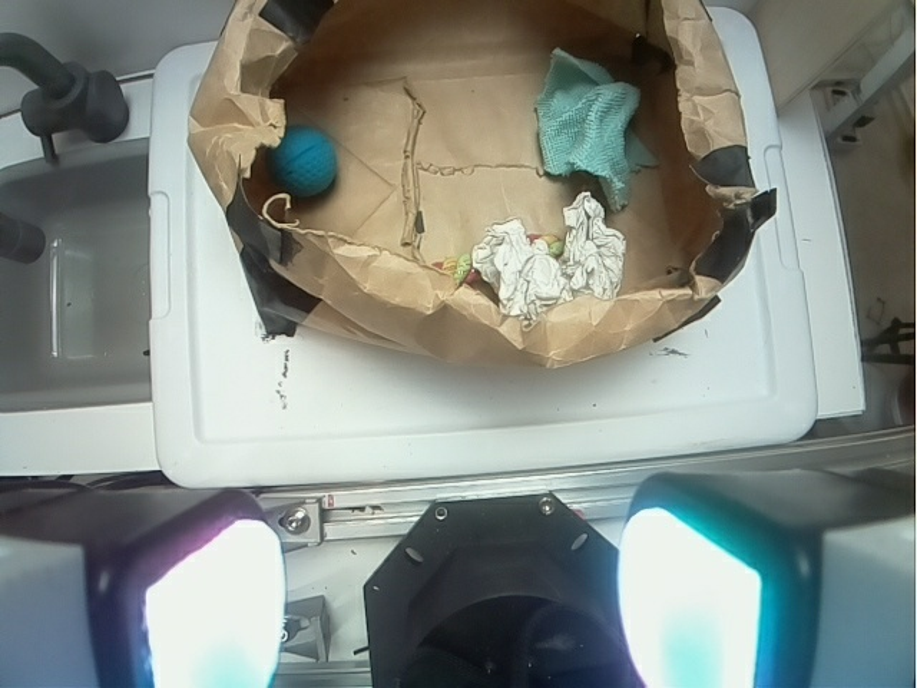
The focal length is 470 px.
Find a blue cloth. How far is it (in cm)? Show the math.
Location: (588, 121)
Edge pixels: (537, 100), (654, 163)
Size in pixels = √((654 - 537)² + (163 - 100)²) = 133 px
Physical size ≈ 8.3 cm
Depth = focal length · physical size / size in pixels = 470 · 8.3 / 133 = 29.3 cm
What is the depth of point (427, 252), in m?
0.29
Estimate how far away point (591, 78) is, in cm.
27.9
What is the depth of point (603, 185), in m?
0.28
